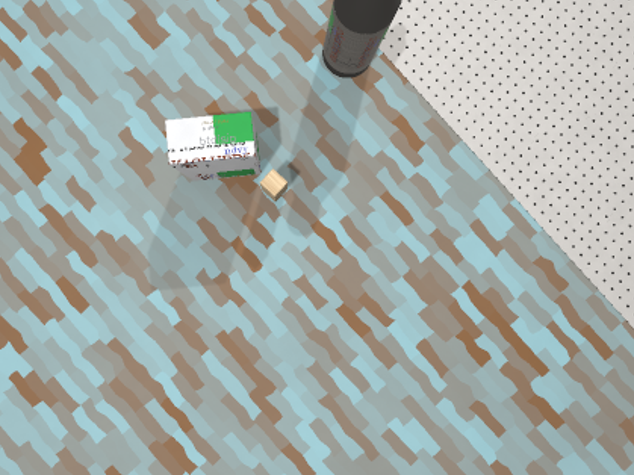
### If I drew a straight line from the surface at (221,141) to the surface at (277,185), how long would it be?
0.077 m

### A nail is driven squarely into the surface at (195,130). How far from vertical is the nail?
0°

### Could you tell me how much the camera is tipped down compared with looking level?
85°

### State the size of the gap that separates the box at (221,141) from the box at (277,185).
0.014 m

